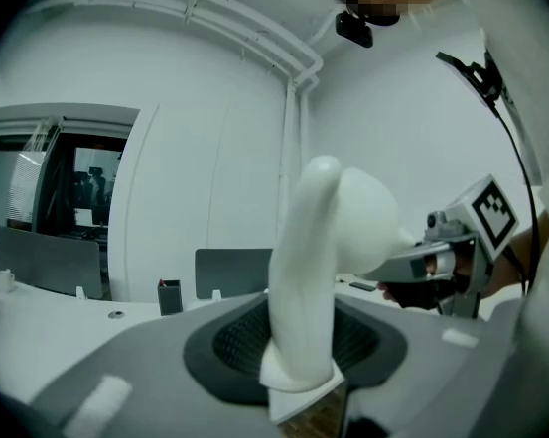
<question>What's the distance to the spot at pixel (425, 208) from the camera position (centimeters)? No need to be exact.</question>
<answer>64 cm</answer>
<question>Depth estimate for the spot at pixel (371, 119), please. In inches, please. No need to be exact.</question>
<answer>37 in</answer>
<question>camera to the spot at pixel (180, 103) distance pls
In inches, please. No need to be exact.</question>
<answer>30 in</answer>
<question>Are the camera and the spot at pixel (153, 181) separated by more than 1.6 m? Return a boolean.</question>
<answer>false</answer>
